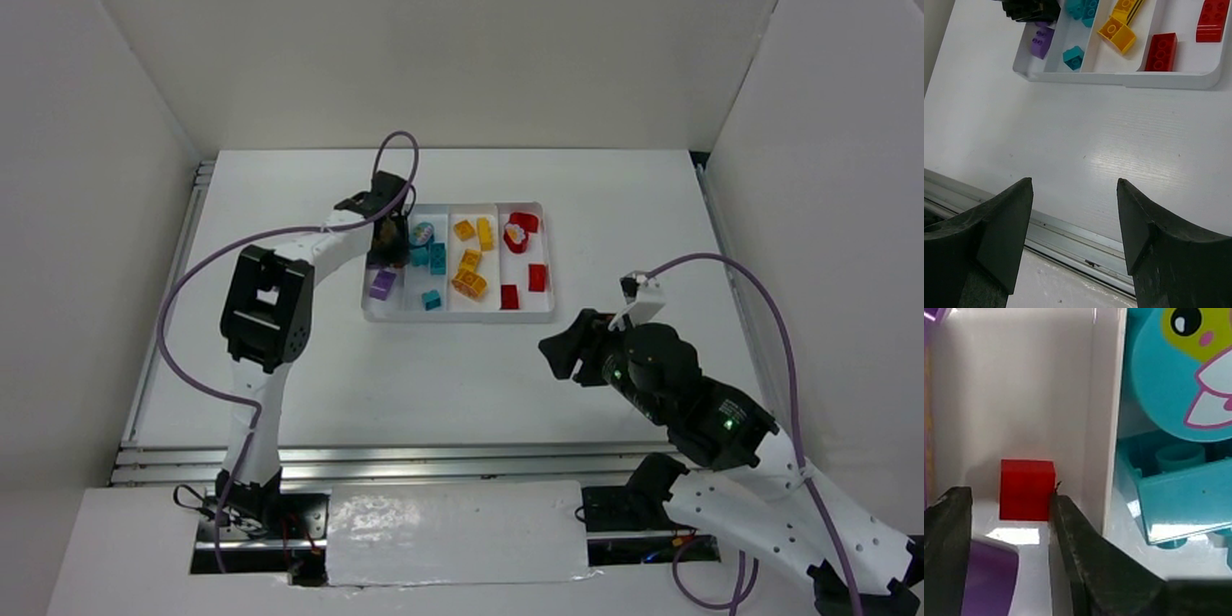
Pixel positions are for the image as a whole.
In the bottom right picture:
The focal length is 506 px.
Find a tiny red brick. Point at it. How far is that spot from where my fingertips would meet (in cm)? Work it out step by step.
Where the fingertips would meet: pixel (1005, 502), depth ≈ 14.9 cm
Tiny red brick: pixel (1029, 488), depth ≈ 14.9 cm
Ahead = object depth − fingertip depth = 14.9 − 14.9 = 0.0 cm
Right of the fingertips ≈ 0.7 cm
Down from the fingertips ≈ -0.4 cm
Distance = √(ahead² + right² + down²) = √(0.0² + 0.7² + (-0.4)²) = 0.8 cm
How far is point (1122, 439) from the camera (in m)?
0.15
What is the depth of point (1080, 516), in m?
0.12
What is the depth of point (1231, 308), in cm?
11.1
